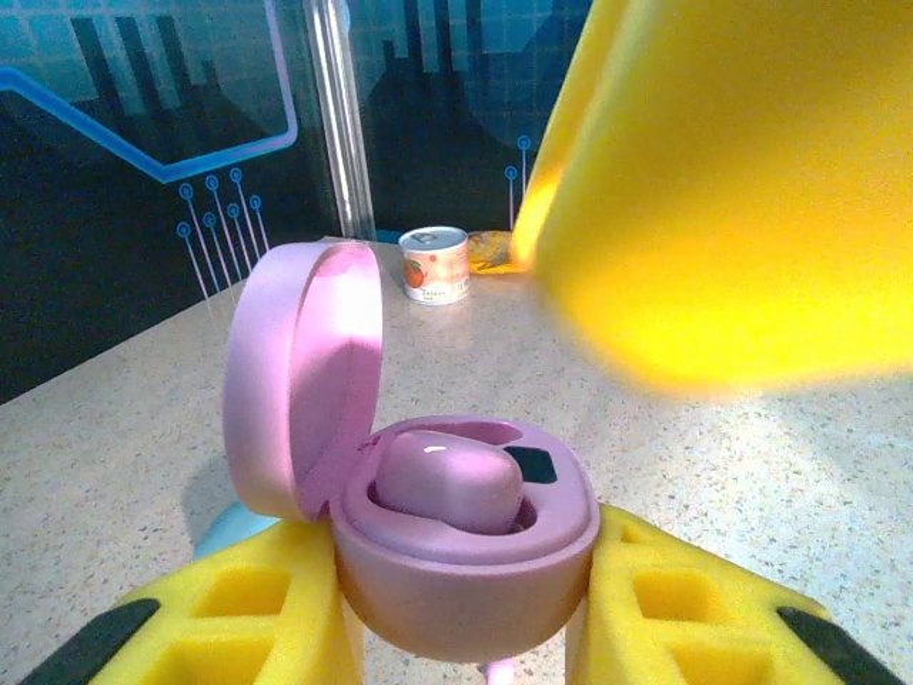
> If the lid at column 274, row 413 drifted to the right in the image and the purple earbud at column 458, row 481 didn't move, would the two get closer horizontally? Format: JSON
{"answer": "yes"}
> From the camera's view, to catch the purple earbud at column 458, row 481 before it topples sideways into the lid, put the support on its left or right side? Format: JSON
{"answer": "left"}
